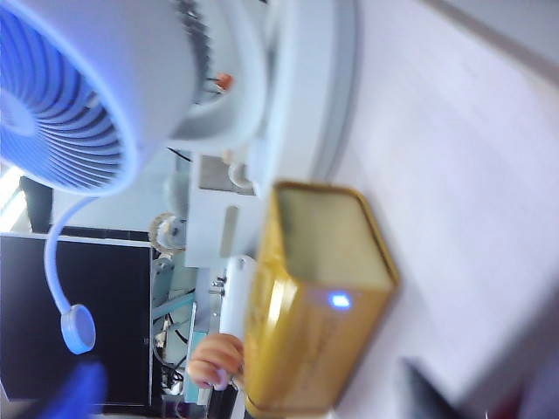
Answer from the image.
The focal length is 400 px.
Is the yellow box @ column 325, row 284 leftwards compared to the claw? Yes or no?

no

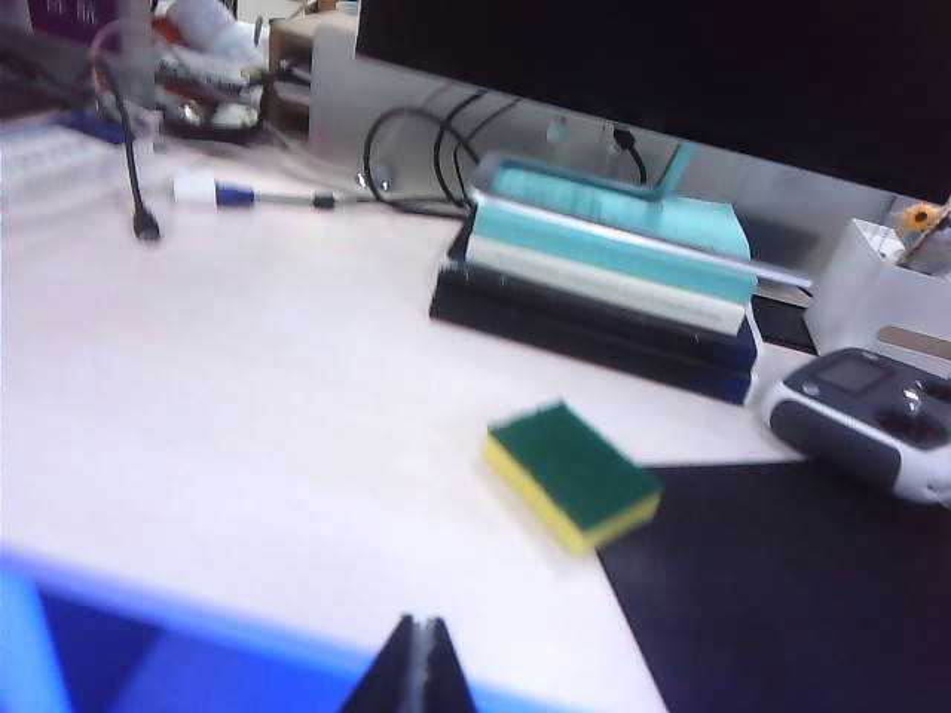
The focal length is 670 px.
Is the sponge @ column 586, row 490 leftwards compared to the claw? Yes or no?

no

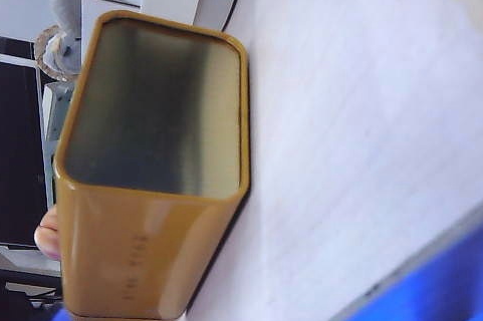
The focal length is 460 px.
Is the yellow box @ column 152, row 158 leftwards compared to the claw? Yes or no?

yes

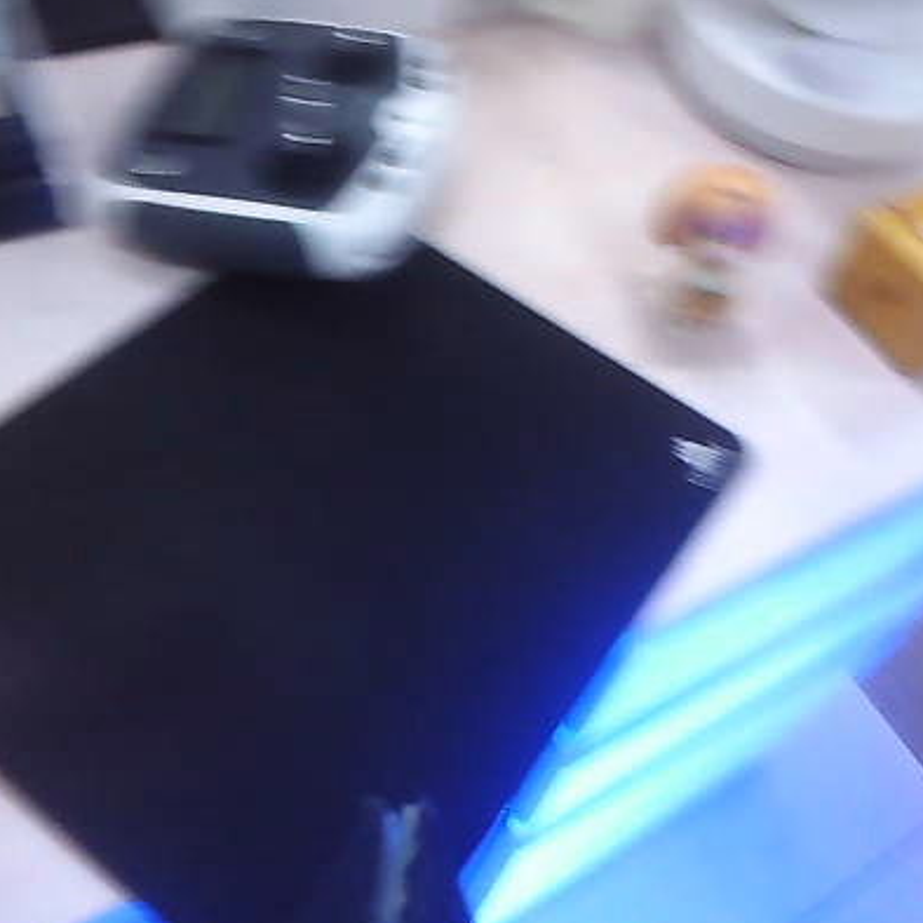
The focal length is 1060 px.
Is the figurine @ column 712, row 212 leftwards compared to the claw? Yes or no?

no

